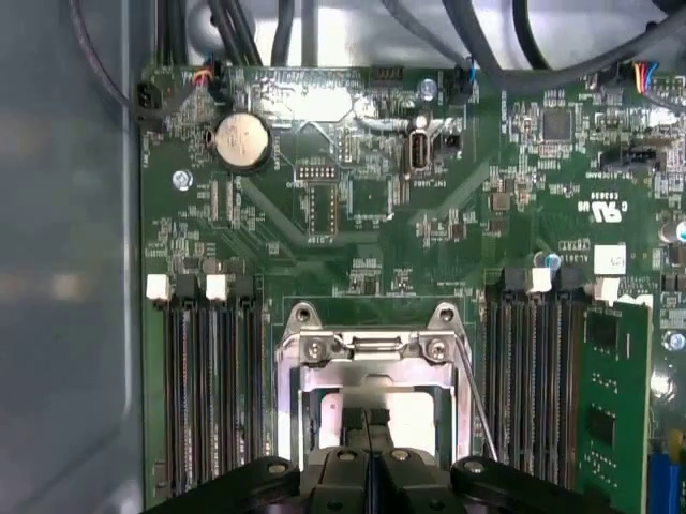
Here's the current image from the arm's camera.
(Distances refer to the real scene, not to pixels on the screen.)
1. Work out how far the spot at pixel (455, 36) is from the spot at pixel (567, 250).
The spot at pixel (455, 36) and the spot at pixel (567, 250) are 100 mm apart.
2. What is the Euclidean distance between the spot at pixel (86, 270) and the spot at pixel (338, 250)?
The actual distance between the spot at pixel (86, 270) and the spot at pixel (338, 250) is close to 86 mm.
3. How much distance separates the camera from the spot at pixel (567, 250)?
From the lens, the spot at pixel (567, 250) is about 168 mm away.
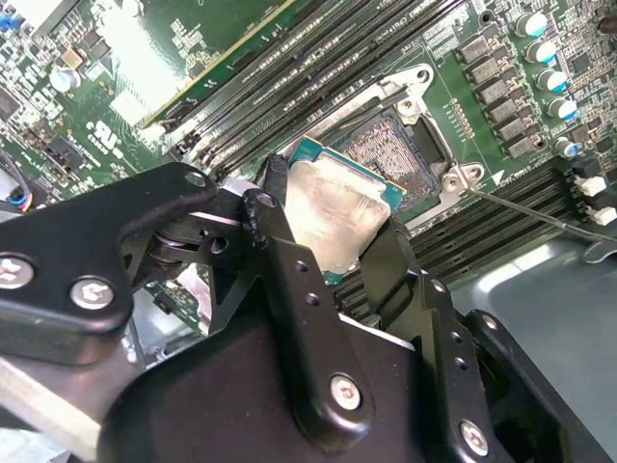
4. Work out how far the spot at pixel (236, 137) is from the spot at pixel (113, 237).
The spot at pixel (236, 137) and the spot at pixel (113, 237) are 116 mm apart.
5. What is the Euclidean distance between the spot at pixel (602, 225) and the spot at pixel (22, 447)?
The actual distance between the spot at pixel (602, 225) and the spot at pixel (22, 447) is close to 289 mm.
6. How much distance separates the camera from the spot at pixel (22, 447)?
From the lens, the spot at pixel (22, 447) is about 168 mm away.
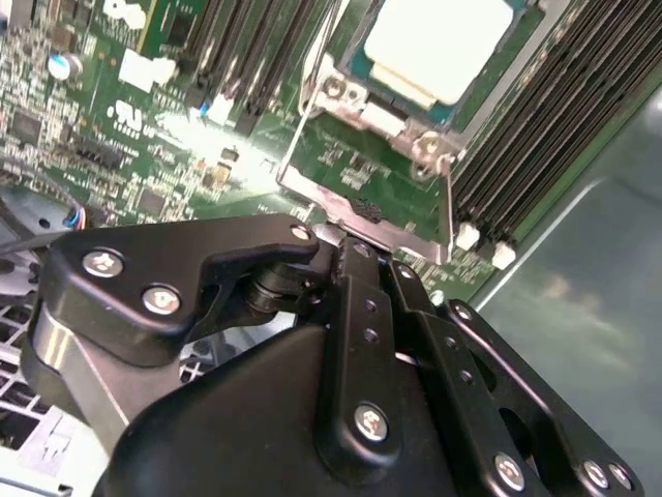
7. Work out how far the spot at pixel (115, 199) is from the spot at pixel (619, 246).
The spot at pixel (115, 199) and the spot at pixel (619, 246) are 212 mm apart.
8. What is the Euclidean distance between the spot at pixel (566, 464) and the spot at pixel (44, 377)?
The actual distance between the spot at pixel (566, 464) and the spot at pixel (44, 377) is close to 102 mm.
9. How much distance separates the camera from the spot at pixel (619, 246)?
From the lens, the spot at pixel (619, 246) is about 151 mm away.
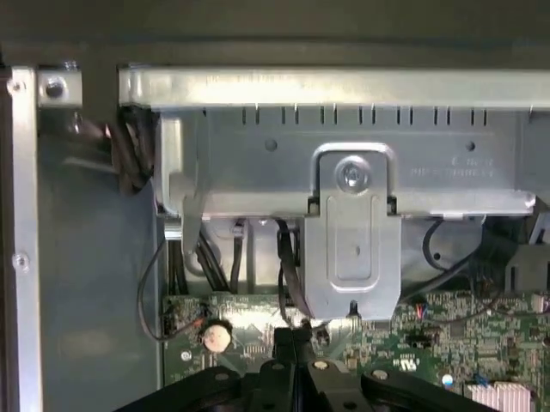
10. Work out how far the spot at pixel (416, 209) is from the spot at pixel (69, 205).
The spot at pixel (416, 209) and the spot at pixel (69, 205) are 158 mm apart.
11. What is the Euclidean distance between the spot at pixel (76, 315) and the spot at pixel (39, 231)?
The actual distance between the spot at pixel (76, 315) and the spot at pixel (39, 231) is close to 57 mm.
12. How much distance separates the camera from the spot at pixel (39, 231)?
From the lens, the spot at pixel (39, 231) is about 100 mm away.
